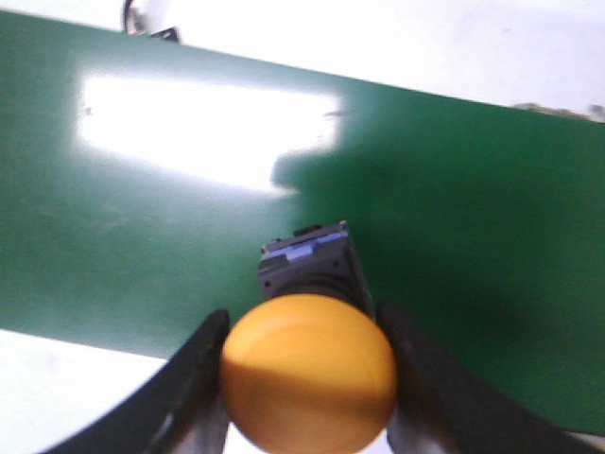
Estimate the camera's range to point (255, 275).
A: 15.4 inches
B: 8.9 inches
B: 8.9 inches
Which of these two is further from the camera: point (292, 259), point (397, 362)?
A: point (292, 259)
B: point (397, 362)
A: point (292, 259)
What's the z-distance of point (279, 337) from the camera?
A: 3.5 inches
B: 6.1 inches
A: 3.5 inches
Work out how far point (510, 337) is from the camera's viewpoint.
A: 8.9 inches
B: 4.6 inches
A: 8.9 inches
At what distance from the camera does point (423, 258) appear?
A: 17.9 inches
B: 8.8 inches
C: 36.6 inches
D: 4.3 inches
B: 8.8 inches
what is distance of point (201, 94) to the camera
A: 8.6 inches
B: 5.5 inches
A: 8.6 inches
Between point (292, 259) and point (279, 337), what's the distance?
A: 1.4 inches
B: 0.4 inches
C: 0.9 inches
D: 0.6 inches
A: 1.4 inches
